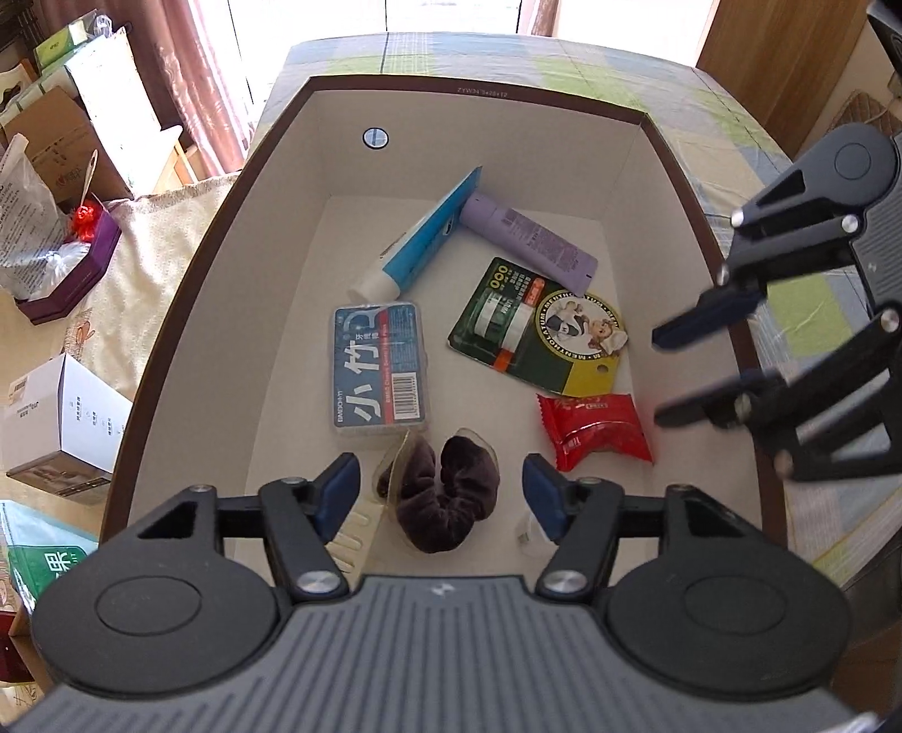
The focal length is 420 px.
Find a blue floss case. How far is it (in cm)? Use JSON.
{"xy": [381, 367], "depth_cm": 23.1}
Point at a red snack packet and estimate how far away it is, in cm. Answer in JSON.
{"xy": [598, 432], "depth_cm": 22.1}
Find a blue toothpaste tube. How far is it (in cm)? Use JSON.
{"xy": [429, 232], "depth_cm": 28.1}
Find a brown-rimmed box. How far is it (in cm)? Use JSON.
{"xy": [169, 350], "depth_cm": 14.4}
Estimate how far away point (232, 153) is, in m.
1.34
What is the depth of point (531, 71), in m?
0.48
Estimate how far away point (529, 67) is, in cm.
48.8
